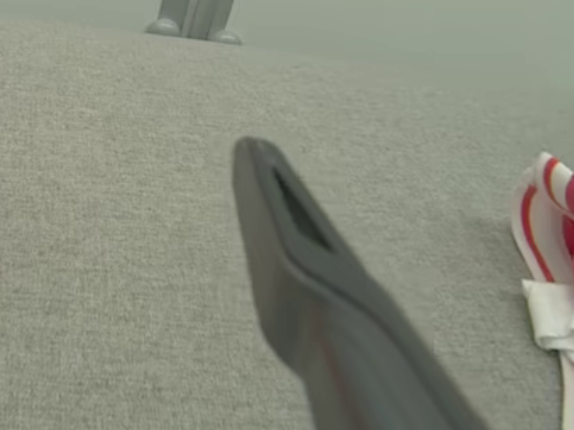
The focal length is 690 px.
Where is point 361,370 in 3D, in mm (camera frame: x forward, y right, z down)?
(77, 7, 16)

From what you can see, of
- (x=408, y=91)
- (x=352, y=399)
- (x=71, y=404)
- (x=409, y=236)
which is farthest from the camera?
(x=408, y=91)

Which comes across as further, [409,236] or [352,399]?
[409,236]

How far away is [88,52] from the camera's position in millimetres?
376

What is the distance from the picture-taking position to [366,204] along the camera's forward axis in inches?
12.99

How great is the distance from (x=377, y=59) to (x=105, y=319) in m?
0.690

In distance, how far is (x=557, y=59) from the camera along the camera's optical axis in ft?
3.100

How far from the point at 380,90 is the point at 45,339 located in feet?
0.958

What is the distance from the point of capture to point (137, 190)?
284mm

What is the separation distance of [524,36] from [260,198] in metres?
0.883

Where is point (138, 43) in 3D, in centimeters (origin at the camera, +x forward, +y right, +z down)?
(40.9, -8.7, -10.5)

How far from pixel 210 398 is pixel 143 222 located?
0.253ft

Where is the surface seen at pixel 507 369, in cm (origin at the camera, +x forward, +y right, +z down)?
(28.1, 7.4, 5.3)

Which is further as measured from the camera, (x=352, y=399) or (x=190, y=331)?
(x=190, y=331)

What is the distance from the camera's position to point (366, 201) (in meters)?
0.332

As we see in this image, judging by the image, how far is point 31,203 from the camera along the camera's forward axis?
0.844 feet

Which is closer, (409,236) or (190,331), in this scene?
(190,331)

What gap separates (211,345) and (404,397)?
171 millimetres

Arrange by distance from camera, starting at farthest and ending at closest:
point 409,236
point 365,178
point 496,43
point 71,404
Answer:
point 496,43 → point 365,178 → point 409,236 → point 71,404

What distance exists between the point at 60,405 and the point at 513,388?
157mm

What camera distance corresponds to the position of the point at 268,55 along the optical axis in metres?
0.448

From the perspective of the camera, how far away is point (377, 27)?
2.729ft

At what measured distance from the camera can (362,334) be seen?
0.080 meters
